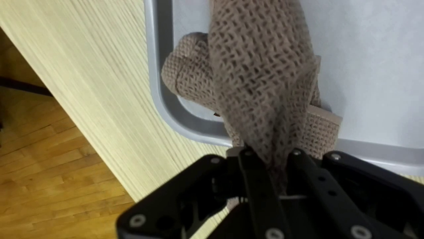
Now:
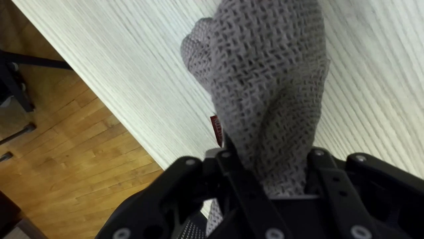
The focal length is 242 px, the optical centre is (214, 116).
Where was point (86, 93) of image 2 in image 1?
[65, 121]
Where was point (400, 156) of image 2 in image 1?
out of view
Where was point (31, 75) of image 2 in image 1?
[6, 96]
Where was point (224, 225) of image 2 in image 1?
on the gripper
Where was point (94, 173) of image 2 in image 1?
[59, 199]
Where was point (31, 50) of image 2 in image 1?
[11, 72]
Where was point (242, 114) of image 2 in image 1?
moved
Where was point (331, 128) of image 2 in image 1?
out of view
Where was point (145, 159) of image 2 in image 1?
[119, 190]
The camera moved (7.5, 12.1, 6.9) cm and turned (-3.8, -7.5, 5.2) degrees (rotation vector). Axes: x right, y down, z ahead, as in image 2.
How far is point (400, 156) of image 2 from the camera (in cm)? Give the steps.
Same point in image 1: out of view, so can't triangulate
Depth by eye ~ 21.5 cm
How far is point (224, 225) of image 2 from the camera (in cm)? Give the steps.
Same point in image 1: it moves with the camera, so can't triangulate
Depth by eye ~ 8.1 cm
